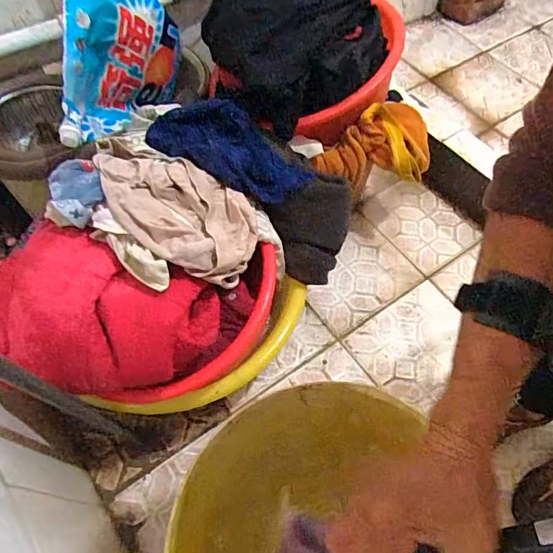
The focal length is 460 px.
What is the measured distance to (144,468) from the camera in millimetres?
781

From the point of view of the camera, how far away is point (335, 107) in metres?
0.778

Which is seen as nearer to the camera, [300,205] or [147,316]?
[147,316]

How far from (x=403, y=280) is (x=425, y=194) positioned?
10.54 inches

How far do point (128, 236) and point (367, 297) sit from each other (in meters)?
0.539

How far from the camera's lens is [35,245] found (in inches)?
23.84

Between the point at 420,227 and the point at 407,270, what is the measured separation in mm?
132

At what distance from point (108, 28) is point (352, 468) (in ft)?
2.437

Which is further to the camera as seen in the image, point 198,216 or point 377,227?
point 377,227

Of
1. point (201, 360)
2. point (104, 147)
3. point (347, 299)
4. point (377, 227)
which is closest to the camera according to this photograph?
point (201, 360)

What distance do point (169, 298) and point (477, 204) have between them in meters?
0.849

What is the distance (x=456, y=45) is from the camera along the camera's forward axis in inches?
56.62

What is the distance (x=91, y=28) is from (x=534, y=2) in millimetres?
1509

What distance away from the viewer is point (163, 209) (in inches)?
24.34

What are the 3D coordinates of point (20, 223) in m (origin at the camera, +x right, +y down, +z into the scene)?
(-0.523, -0.106, 1.015)

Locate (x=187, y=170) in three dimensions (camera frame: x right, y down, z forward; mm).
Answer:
(-117, -142, 645)

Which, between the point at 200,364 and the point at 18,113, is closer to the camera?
the point at 200,364

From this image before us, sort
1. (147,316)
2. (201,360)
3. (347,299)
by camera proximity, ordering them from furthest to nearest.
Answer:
(347,299)
(201,360)
(147,316)

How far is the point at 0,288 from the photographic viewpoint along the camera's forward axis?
2.019 ft

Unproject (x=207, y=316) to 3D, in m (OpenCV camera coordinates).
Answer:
(-0.086, 0.054, 0.609)

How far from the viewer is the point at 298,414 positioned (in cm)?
47.3

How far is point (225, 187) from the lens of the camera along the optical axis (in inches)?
26.75

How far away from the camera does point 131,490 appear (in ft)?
2.527
